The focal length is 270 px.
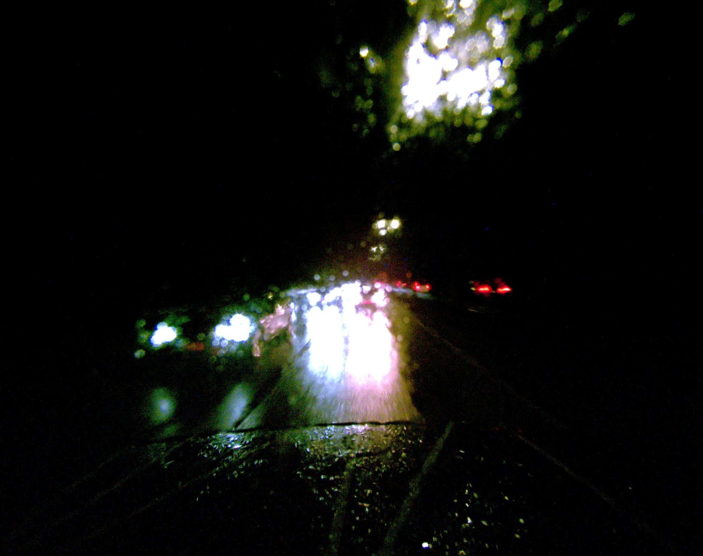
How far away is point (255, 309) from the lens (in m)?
6.63

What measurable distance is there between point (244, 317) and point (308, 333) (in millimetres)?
3547

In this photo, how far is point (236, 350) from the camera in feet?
17.1

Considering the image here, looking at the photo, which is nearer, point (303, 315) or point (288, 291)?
point (303, 315)

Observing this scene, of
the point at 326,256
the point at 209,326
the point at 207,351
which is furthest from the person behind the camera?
the point at 326,256

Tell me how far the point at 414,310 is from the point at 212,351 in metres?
10.8

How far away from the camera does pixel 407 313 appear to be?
13379 millimetres

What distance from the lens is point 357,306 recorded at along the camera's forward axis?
15.4m

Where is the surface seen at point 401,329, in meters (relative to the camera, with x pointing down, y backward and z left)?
(1.78, -9.31, -1.72)

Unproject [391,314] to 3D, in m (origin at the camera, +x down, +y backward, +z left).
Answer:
(1.82, -13.36, -1.98)

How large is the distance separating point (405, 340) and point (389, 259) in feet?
112

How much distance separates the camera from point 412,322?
10.8 m

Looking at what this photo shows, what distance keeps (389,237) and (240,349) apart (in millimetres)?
37541

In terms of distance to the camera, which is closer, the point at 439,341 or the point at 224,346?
the point at 224,346

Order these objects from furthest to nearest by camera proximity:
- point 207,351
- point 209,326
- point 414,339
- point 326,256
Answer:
point 326,256, point 414,339, point 209,326, point 207,351

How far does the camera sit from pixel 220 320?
17.5 ft

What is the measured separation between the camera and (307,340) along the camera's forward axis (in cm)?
808

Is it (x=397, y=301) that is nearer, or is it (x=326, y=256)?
(x=397, y=301)

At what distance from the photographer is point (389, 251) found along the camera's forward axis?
41.1 metres

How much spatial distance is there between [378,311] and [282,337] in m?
8.11

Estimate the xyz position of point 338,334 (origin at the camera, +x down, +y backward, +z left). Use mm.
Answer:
(1820, -8778, 413)

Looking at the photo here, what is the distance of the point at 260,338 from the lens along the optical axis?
6087 millimetres

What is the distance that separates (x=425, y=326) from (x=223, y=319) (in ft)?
21.7
